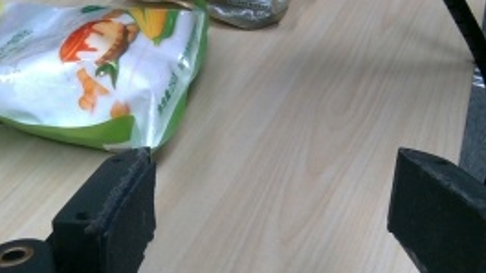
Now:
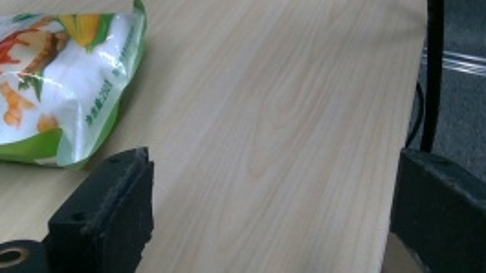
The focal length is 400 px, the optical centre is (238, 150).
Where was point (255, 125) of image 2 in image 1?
[312, 125]
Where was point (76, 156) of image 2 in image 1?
[147, 143]
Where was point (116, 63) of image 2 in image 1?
[181, 57]
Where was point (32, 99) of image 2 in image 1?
[107, 86]
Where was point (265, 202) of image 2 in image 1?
[324, 199]
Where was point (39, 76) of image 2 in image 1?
[115, 64]
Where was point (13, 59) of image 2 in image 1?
[90, 47]
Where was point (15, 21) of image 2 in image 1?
[84, 11]
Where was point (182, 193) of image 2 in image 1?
[243, 186]
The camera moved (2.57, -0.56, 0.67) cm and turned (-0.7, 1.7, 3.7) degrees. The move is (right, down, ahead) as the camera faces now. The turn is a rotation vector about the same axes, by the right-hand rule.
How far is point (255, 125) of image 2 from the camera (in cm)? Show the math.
Match in image 1: (312, 125)
Lens distortion: small
Corrected for the turn = (312, 125) rotated by (0.7, -1.7, -3.7) degrees = (298, 116)
Shift in x = 298 - 255 = 43 px
Pixels from centre = 298 - 238 = 60 px
Depth = (focal length * move right - pixels from centre * move ahead) / shift = (400 * 2.57 - 60 * 0.67) / 43 = (1028 - 40.2) / 43 = 987.8 / 43 = 23.0 cm
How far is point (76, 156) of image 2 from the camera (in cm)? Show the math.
Match in image 1: (147, 143)
Lens distortion: small
Corrected for the turn = (147, 143) rotated by (0.7, -1.7, -3.7) degrees = (134, 144)
Shift in x = 134 - 76 = 58 px
Pixels from centre = 134 - 238 = -104 px
Depth = (focal length * move right - pixels from centre * move ahead) / shift = (400 * 2.57 - (-104) * 0.67) / 58 = (1028 - (-69.68)) / 58 = 1097.68 / 58 = 18.9 cm
